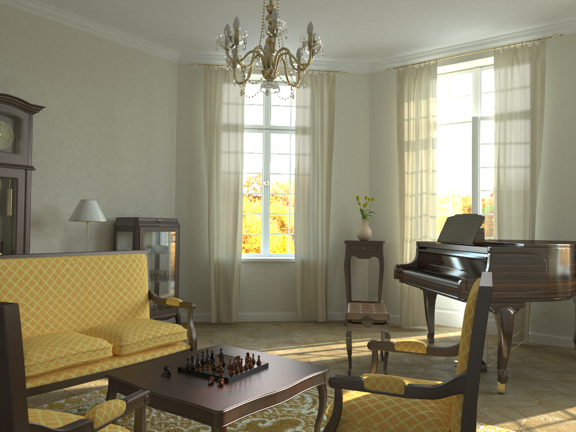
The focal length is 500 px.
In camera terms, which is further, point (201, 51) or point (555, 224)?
point (201, 51)

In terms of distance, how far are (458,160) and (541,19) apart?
189 cm

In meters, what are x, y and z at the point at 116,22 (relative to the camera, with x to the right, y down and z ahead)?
(-1.96, -2.21, 5.69)

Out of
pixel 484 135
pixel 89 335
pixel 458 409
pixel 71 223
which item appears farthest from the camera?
pixel 484 135

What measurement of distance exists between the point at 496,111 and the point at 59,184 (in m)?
5.05

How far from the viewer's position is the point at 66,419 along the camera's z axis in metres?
1.83

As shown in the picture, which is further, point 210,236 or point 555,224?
point 210,236

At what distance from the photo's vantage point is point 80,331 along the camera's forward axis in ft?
11.6

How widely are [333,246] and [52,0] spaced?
4455 millimetres

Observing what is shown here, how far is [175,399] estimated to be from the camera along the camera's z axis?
7.57 feet

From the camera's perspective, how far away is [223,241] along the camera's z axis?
21.8 feet

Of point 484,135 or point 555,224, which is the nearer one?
point 555,224

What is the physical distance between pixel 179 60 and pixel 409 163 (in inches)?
133

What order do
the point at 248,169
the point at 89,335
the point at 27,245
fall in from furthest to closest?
the point at 248,169 > the point at 27,245 > the point at 89,335

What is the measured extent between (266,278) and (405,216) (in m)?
2.04

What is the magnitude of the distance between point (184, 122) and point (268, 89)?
381cm

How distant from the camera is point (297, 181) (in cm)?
676

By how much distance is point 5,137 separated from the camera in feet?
14.9

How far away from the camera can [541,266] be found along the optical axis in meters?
3.93

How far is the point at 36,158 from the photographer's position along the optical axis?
207 inches

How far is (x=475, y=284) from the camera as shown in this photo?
2156 millimetres

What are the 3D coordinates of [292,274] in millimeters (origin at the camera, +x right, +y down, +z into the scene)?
(58, 806, 6902)

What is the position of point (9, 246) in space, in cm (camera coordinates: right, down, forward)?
(-255, 28, 456)
